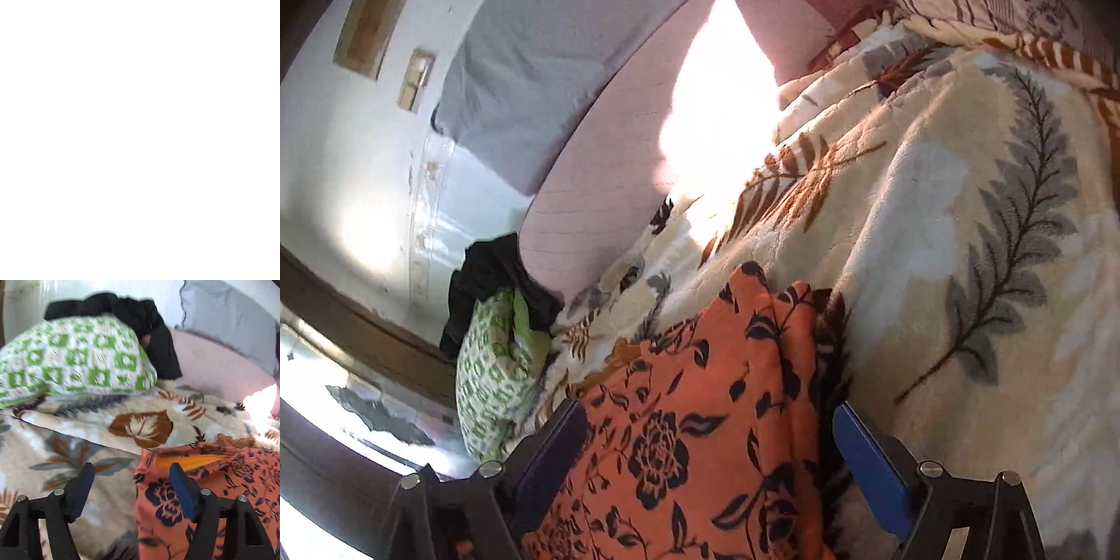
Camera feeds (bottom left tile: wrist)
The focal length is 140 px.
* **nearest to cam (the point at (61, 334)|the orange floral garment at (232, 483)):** The orange floral garment at (232, 483)
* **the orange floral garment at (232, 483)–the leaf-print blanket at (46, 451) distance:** 0.329 m
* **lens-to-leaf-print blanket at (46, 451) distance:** 0.193 m
